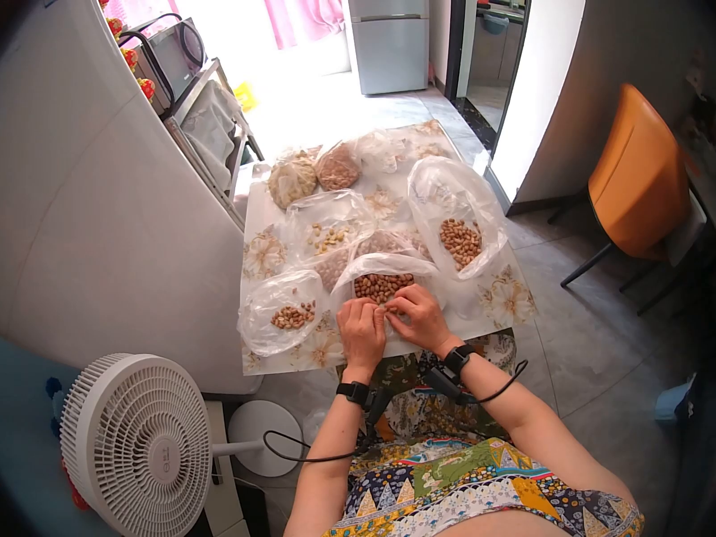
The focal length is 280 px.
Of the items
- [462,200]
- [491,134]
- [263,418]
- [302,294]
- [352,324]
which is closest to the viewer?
[352,324]

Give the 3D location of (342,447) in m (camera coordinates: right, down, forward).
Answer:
(-0.026, 0.275, 0.358)

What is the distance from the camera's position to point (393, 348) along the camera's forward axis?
1.584ft

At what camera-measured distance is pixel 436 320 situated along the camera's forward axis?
1.453ft

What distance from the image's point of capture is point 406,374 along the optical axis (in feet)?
1.855

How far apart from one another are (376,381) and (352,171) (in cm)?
49.1

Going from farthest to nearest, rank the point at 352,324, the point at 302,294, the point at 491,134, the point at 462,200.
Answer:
the point at 491,134 → the point at 462,200 → the point at 302,294 → the point at 352,324

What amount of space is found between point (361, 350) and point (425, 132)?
2.099ft

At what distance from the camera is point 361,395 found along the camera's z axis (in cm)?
42.5

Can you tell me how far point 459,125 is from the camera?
1525mm

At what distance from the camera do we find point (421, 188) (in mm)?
577

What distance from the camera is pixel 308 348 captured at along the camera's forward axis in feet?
1.654

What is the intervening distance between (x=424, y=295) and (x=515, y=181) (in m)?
1.113

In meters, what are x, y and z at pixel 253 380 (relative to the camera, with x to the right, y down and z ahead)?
(-0.392, 0.419, 0.916)

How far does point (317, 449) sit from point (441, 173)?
0.653 meters

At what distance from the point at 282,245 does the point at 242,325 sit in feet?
0.720

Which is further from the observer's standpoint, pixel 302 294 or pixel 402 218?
pixel 402 218

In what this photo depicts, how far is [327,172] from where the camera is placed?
0.646 m

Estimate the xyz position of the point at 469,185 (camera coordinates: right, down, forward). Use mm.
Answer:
(238, -178, 538)

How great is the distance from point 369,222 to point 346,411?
1.170 feet

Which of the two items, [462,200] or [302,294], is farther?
[462,200]

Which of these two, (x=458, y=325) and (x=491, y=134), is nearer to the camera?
(x=458, y=325)

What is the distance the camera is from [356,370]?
0.446 metres
